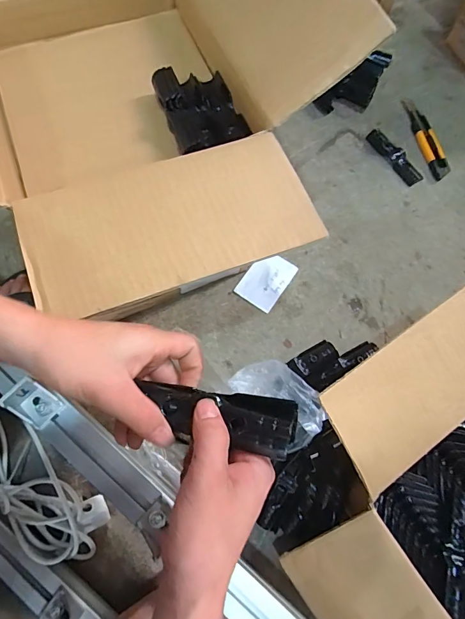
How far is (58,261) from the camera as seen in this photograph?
1.094 feet

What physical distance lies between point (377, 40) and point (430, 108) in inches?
19.86

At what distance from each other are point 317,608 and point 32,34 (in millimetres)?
791

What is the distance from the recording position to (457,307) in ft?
1.382

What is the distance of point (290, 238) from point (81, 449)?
0.307 metres

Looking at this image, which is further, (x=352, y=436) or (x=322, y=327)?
(x=322, y=327)

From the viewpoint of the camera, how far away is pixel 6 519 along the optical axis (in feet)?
1.542

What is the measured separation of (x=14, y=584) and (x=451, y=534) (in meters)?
0.517

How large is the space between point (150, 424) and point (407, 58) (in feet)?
2.994

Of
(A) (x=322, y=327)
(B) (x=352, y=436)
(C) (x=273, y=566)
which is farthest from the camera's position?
(A) (x=322, y=327)

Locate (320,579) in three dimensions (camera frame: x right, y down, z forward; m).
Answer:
(0.096, 0.296, 0.419)

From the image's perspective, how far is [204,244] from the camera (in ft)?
1.105

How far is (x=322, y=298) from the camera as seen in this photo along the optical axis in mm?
624

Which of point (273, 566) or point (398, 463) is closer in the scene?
point (398, 463)

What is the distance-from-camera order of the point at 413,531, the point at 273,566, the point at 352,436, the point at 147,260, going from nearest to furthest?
the point at 147,260, the point at 352,436, the point at 413,531, the point at 273,566

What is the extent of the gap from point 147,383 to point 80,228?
154 millimetres

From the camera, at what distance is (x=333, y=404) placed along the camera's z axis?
1.237ft

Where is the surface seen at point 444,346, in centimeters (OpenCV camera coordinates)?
(23.1, 4.0, 41.7)

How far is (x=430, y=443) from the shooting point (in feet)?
1.381

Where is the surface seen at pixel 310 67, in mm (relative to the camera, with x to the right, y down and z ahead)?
(80, -248, 392)

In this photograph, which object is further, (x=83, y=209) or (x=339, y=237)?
(x=339, y=237)

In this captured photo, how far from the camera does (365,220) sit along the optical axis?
0.671 metres

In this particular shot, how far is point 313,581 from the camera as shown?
421mm
